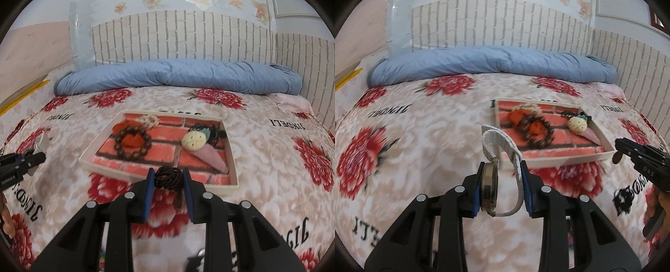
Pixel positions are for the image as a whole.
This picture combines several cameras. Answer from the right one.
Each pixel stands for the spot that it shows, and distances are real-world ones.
How far from the point at (433, 179) is the point at (570, 171)? A rough figure will do.
Answer: Around 285 mm.
Which of the wristwatch at pixel (490, 188) and the point at (570, 171) is the camera farther from?
Answer: The point at (570, 171), I'd say.
How far is the point at (567, 137) from me, looking through this camera? A rough figure will do.
Answer: I'd estimate 331 mm.
Say how far the tray at pixel (565, 160) is from the point at (471, 135). A rough figure will do.
Answer: Close to 222 mm.
For this image, determine the depth of the tray at pixel (565, 160). A rough figure will do.
Answer: 241 mm or so.
Of the two, the point at (424, 191) and the point at (471, 135), which is closest to the camera?
Answer: It's the point at (424, 191).
What's the spatial distance between the wristwatch at pixel (490, 188) and the point at (554, 177)? A rough figure will do.
Answer: 203 mm or so.
What depth would a depth sensor at the camera report for the point at (554, 177)? A rough figure will do.
Answer: Approximately 241 mm.
